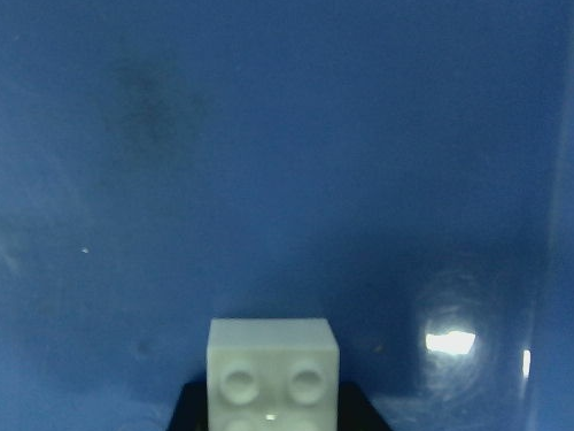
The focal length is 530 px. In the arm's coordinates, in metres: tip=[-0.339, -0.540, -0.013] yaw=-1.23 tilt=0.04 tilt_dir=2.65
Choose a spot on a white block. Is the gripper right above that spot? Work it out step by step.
White block: at (271, 390)
Spot straight below the gripper: (276, 409)
Offset right in the picture ≈ -0.002 m
Offset up in the picture ≈ 0.019 m
Picture right, in the arm's axes = (cos(yaw), sin(yaw)) = (cos(-1.23), sin(-1.23)) = (0.334, -0.942)
Picture up, in the arm's axes = (-sin(yaw), cos(yaw)) = (0.942, 0.334)
Move = offset right * picture right + offset up * picture up = -0.002 * (0.334, -0.942) + 0.019 * (0.942, 0.334) = (0.017, 0.008) m
Goal = tip + move = (-0.339, -0.540) + (0.017, 0.008) = (-0.322, -0.532) m
Length of the move = sqrt(0.017^2 + 0.008^2) = 0.019 m
Lined up (within 0.02 m)? 0.019 < 0.02, so yes
